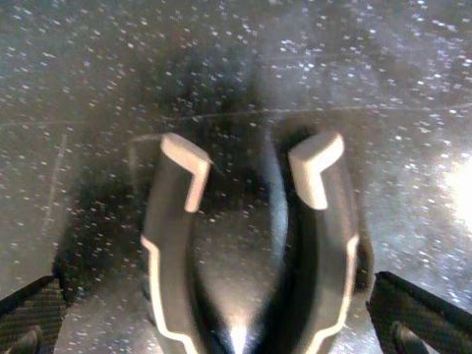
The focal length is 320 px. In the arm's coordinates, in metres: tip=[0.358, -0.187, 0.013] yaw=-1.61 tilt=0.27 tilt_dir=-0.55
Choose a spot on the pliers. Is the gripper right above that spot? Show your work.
Pliers: at (312, 318)
Spot straight below the gripper: (209, 293)
Error right in the image ≈ 0.027 m
Error up in the image ≈ 0.001 m
Image right, in the arm's axes = (cos(yaw), sin(yaw)) = (cos(-1.61), sin(-1.61)) = (-0.039, -0.999)
Image up, in the arm's axes = (-sin(yaw), cos(yaw)) = (0.999, -0.039)
Move = error right × image right + error up × image up = 0.027 × (-0.039, -0.999) + 0.001 × (0.999, -0.039) = (0.000, -0.027) m
Goal = tip + move = (0.358, -0.187) + (0.000, -0.027) = (0.358, -0.214) m
Distance to move = √(0.000² + (-0.027)²) = 0.027 m
Lined up (within 0.02 m)? 0.027 ≥ 0.02, so no
